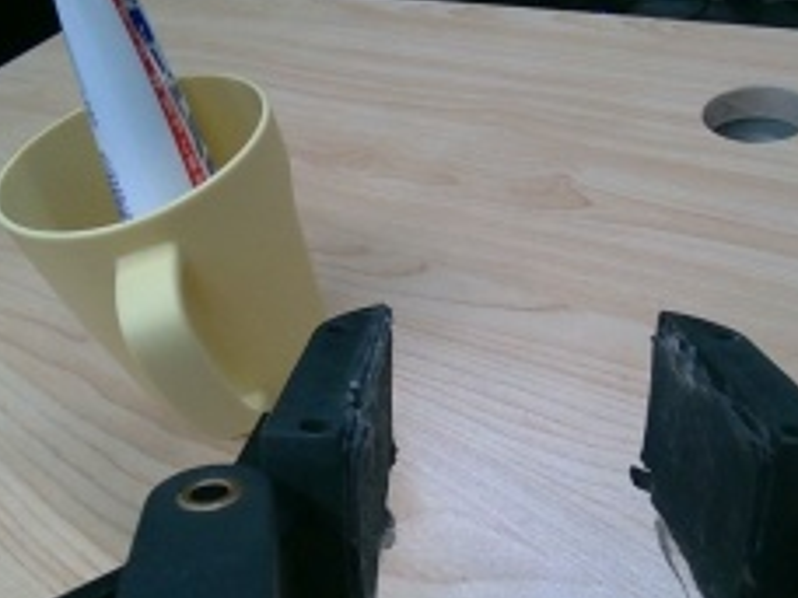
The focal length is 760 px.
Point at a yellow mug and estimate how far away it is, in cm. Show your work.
Location: (187, 285)
Edges: (88, 327), (289, 163)
Span in the image = √((289 - 88)² + (327 - 163)²) = 259 px
True span ≈ 7.7 cm
Distance = focal length · true span / span in the image = 760 · 7.7 / 259 = 22.6 cm
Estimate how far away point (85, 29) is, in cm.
20.5
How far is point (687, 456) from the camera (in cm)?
9.3
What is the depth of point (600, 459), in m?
0.241
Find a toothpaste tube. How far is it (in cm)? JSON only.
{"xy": [155, 155], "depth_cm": 22.0}
